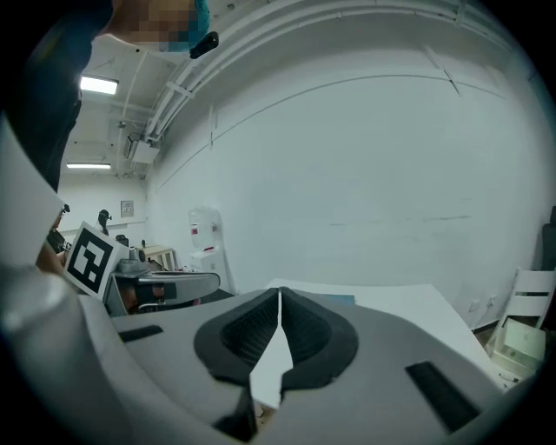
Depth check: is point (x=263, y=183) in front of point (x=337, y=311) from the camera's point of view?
no
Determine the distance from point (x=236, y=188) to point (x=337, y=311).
about 50.2 in
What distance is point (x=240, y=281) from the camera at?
about 51.8 in
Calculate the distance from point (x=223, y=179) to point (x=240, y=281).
about 43.1 in
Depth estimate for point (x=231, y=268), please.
about 53.8 in
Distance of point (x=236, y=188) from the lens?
about 47.1 in
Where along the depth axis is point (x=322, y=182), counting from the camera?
about 32.2 in
